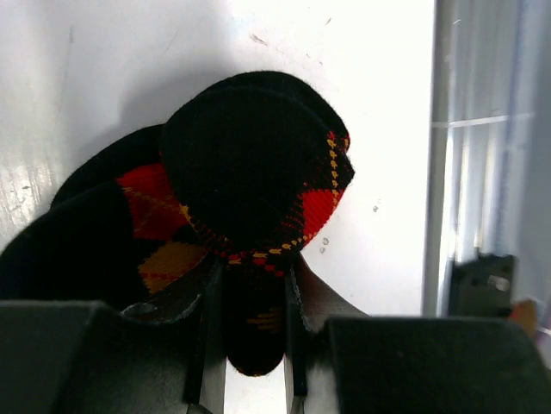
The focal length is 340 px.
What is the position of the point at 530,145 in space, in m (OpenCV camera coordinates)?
(0.205, -0.051, 0.266)

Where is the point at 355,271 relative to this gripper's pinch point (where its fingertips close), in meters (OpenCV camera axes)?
(0.055, 0.020, 0.054)

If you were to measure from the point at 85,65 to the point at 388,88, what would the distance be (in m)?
0.151

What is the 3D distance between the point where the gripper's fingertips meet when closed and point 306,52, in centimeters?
9.6

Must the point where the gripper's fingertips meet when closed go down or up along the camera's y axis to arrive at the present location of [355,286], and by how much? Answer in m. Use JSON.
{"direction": "down", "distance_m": 0.030}

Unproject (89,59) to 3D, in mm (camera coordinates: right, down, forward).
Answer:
(-67, -54, 121)

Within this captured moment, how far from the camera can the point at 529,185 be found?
27.5 cm

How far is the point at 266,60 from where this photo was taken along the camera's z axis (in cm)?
15.3

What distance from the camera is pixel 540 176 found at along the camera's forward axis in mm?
283

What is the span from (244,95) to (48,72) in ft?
0.237

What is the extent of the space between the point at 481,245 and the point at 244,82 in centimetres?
23.5

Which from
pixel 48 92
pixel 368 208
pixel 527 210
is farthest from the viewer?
pixel 527 210

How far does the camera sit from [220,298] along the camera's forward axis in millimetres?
84

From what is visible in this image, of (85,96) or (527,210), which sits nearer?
(85,96)

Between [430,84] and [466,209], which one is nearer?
[430,84]

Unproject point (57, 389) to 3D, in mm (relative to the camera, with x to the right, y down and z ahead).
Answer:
(-19, 16, 30)

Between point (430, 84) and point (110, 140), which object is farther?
point (430, 84)

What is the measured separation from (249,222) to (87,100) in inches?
3.09

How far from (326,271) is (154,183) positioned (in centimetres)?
11.3

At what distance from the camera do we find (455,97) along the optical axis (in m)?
0.214

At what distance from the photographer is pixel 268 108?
0.103 meters

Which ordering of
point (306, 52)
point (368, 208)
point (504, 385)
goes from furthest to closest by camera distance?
point (368, 208) → point (306, 52) → point (504, 385)

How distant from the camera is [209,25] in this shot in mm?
139

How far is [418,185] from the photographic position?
8.49 inches

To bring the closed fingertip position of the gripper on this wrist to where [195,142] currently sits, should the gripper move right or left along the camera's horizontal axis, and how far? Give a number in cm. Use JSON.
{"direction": "left", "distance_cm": 1.8}

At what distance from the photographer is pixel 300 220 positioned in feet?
0.357

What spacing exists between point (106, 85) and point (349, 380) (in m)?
0.133
